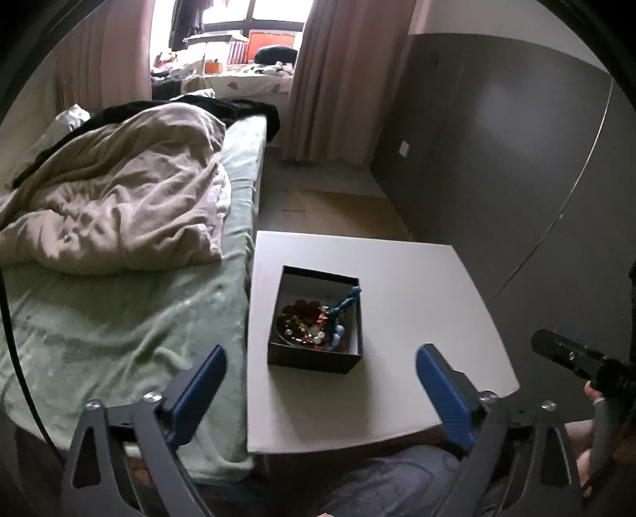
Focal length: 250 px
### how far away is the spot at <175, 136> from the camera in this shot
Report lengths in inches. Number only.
18.2

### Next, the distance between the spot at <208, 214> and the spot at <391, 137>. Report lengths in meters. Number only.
1.462

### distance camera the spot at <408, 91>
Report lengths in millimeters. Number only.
1138

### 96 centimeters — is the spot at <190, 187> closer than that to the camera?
yes

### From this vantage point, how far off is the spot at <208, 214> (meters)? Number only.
0.416

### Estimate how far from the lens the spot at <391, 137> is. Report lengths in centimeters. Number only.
140.8

